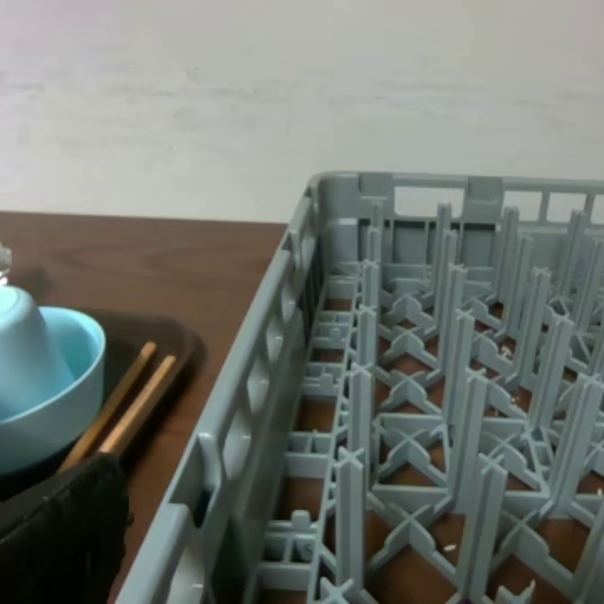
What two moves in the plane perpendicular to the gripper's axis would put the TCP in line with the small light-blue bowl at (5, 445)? Move 195 mm to the left and 113 mm down.
